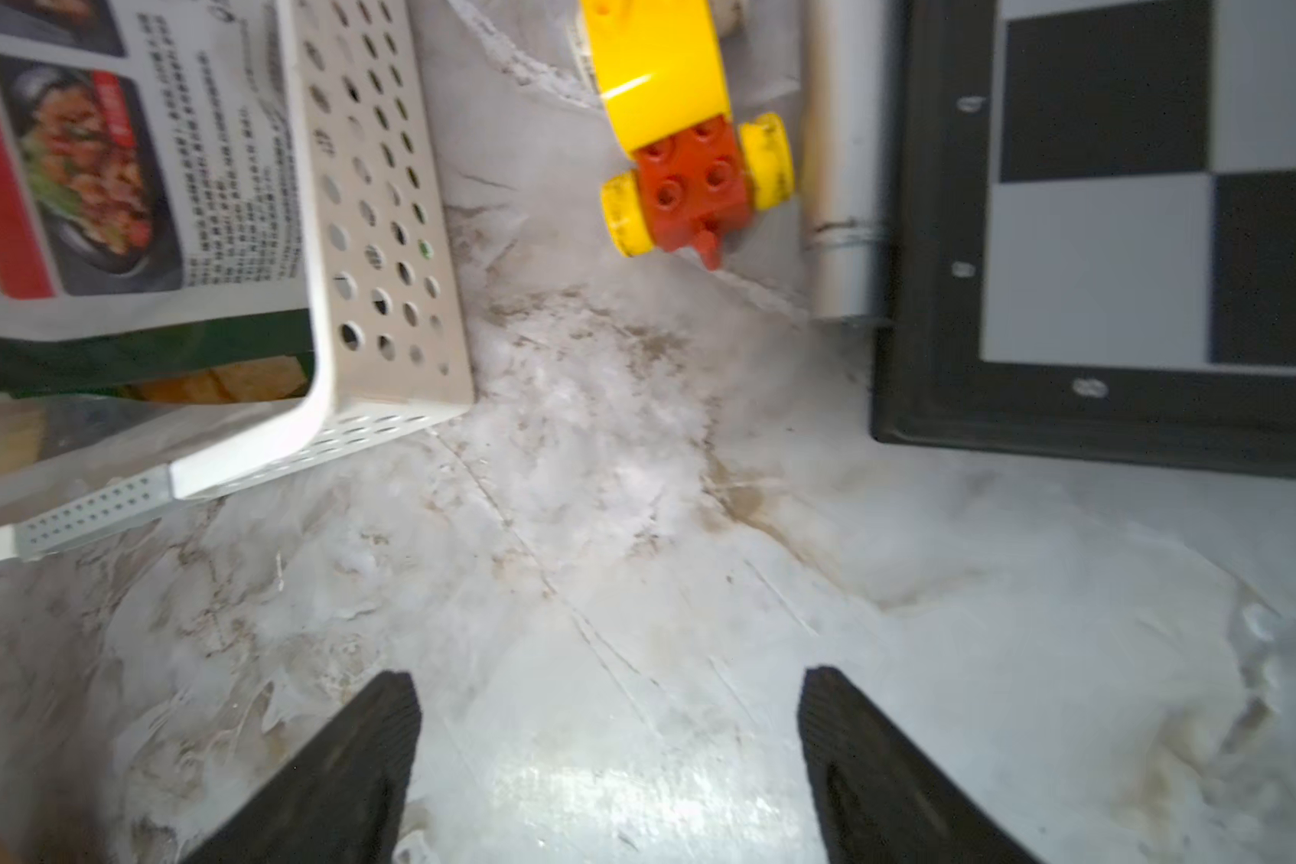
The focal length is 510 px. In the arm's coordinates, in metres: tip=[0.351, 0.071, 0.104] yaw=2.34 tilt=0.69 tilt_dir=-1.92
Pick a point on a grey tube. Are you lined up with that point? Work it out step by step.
Grey tube: at (841, 184)
Spot straight below the gripper: (701, 595)
Offset right in the image ≈ 0.048 m
Offset up in the image ≈ 0.116 m
Image right, in the arm's axes = (cos(yaw), sin(yaw)) = (cos(2.34), sin(2.34)) = (-0.696, 0.718)
Image up, in the arm's axes = (-sin(yaw), cos(yaw)) = (-0.718, -0.696)
Move = offset right · image right + offset up · image up = 0.048 · (-0.696, 0.718) + 0.116 · (-0.718, -0.696) = (-0.117, -0.046) m
New position = tip + move = (0.351, 0.071) + (-0.117, -0.046) = (0.234, 0.025) m
Length of the move = √((-0.117)² + (-0.046)²) = 0.126 m
Lined up (within 0.02 m)? 0.126 ≥ 0.02, so no
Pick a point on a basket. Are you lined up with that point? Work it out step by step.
Basket: at (379, 184)
Spot straight below the gripper: (701, 595)
Offset right in the image ≈ -0.102 m
Offset up in the image ≈ 0.133 m
Image right, in the arm's axes = (cos(yaw), sin(yaw)) = (cos(2.34), sin(2.34)) = (-0.696, 0.718)
Image up, in the arm's axes = (-sin(yaw), cos(yaw)) = (-0.718, -0.696)
Move = offset right · image right + offset up · image up = -0.102 · (-0.696, 0.718) + 0.133 · (-0.718, -0.696) = (-0.025, -0.166) m
New position = tip + move = (0.351, 0.071) + (-0.025, -0.166) = (0.326, -0.095) m
Length of the move = √((-0.025)² + (-0.166)²) = 0.168 m
Lined up (within 0.02 m)? 0.168 ≥ 0.02, so no
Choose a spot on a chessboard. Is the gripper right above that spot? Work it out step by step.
Chessboard: at (1157, 184)
Spot straight below the gripper: (701, 595)
Offset right in the image ≈ 0.112 m
Offset up in the image ≈ 0.099 m
Image right, in the arm's axes = (cos(yaw), sin(yaw)) = (cos(2.34), sin(2.34)) = (-0.696, 0.718)
Image up, in the arm's axes = (-sin(yaw), cos(yaw)) = (-0.718, -0.696)
Move = offset right · image right + offset up · image up = 0.112 · (-0.696, 0.718) + 0.099 · (-0.718, -0.696) = (-0.149, 0.012) m
New position = tip + move = (0.351, 0.071) + (-0.149, 0.012) = (0.202, 0.083) m
Length of the move = √((-0.149)² + 0.012²) = 0.149 m
Lined up (within 0.02 m)? 0.149 ≥ 0.02, so no
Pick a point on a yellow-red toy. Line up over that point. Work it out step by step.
Yellow-red toy: at (672, 104)
Spot straight below the gripper: (701, 595)
Offset right in the image ≈ 0.005 m (as if seen from straight overhead; perspective puts the point's pixel left of the landing spot)
Offset up in the image ≈ 0.132 m
Image right, in the arm's axes = (cos(yaw), sin(yaw)) = (cos(2.34), sin(2.34)) = (-0.696, 0.718)
Image up, in the arm's axes = (-sin(yaw), cos(yaw)) = (-0.718, -0.696)
Move = offset right · image right + offset up · image up = 0.005 · (-0.696, 0.718) + 0.132 · (-0.718, -0.696) = (-0.098, -0.088) m
New position = tip + move = (0.351, 0.071) + (-0.098, -0.088) = (0.253, -0.017) m
Length of the move = √((-0.098)² + (-0.088)²) = 0.132 m
Lined up to begin with (within 0.02 m)? 0.132 ≥ 0.02, so no
